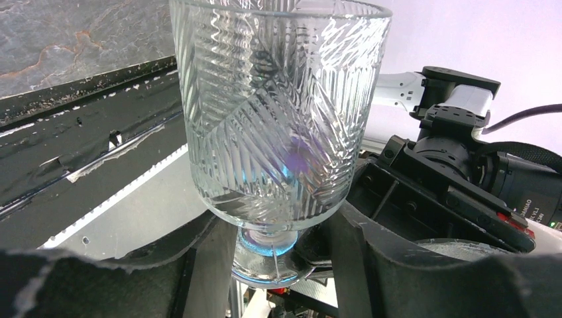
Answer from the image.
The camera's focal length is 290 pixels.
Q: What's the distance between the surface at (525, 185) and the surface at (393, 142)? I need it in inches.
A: 4.6 inches
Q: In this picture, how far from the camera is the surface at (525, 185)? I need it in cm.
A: 21.2 centimeters
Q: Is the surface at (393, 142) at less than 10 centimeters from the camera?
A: No
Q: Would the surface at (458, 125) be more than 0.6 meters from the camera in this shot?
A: No
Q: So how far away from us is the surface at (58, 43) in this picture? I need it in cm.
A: 25.0 centimeters
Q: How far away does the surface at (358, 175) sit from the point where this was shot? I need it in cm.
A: 18.2 centimeters
